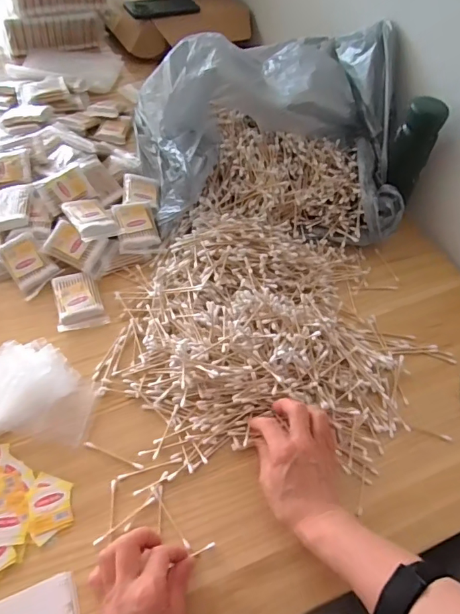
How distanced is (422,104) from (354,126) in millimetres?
115

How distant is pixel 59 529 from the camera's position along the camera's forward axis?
442 millimetres

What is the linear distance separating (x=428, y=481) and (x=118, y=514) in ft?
1.084

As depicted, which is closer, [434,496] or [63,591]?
[63,591]

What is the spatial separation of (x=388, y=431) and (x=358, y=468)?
2.27 inches

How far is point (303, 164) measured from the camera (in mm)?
688

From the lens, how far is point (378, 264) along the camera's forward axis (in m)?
0.661

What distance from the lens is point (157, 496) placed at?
465 mm

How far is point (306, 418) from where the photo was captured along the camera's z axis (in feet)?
1.511

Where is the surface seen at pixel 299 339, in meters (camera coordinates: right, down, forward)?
(0.082, 0.038, 0.531)

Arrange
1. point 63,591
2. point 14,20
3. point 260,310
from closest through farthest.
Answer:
point 63,591, point 260,310, point 14,20

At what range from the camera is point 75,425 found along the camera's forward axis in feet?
1.634

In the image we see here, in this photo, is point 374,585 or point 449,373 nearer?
point 374,585

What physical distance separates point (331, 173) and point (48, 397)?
48.9 centimetres

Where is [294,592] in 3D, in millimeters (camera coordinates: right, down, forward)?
(62, 272, 433)

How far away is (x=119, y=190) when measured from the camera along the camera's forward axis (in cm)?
68.1

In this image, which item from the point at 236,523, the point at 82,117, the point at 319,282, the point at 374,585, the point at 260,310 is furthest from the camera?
the point at 82,117

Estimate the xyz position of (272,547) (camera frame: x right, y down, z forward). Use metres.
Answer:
(0.042, 0.241, 0.456)

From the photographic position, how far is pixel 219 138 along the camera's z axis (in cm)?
67.9

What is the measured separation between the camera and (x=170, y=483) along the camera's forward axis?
474mm

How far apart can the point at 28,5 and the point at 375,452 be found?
3.385 ft

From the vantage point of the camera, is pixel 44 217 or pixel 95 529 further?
pixel 44 217

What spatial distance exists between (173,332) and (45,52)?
29.34 inches
